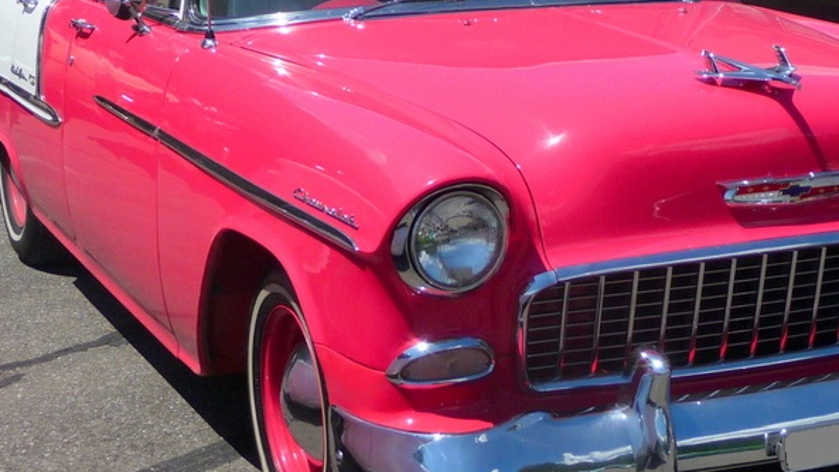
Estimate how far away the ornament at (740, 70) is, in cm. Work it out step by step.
Opposite edges: (698, 71), (801, 78)
True size: about 20.3 cm
Apparent size = sqrt((801 - 698)^2 + (78 - 71)^2) = 103 px
Focal length: about 1840 px
Distance from the camera = focal length * true size / apparent size = 1840 * 20.3 / 103 = 362.6 cm
